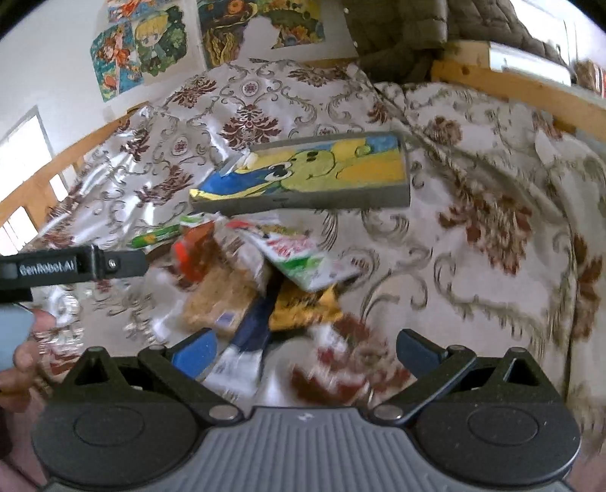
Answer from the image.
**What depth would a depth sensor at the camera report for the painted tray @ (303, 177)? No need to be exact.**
~494 mm.

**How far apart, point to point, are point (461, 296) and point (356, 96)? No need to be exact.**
~683 mm.

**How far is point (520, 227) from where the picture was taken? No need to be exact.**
~267 mm.

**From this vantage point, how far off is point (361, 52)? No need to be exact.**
~772 mm.

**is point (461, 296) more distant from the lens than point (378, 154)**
No.

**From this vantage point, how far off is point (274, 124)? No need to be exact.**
~666 mm.

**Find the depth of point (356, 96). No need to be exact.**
~699 mm.

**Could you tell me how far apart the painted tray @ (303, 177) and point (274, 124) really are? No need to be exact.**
~280 mm.

